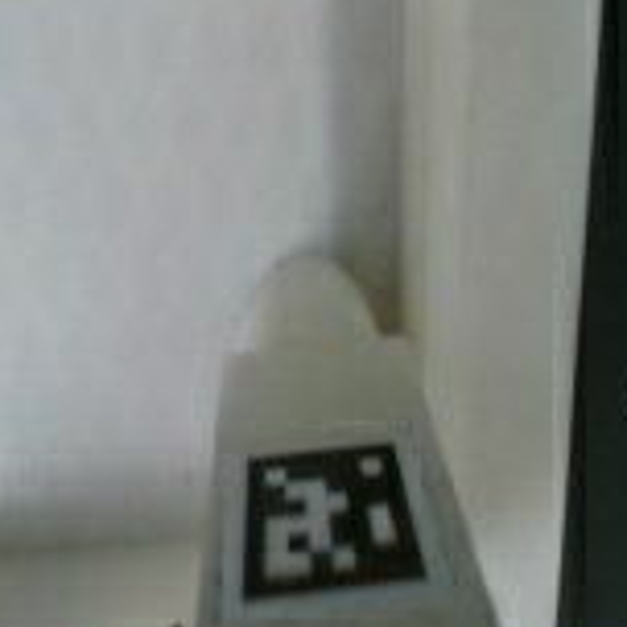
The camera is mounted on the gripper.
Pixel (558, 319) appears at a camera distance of 11.1cm.
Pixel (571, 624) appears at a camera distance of 15.4cm.
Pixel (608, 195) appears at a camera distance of 13.7cm.
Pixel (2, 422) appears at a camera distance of 13.6cm.
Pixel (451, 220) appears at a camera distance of 10.8cm.
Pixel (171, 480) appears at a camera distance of 14.0cm.
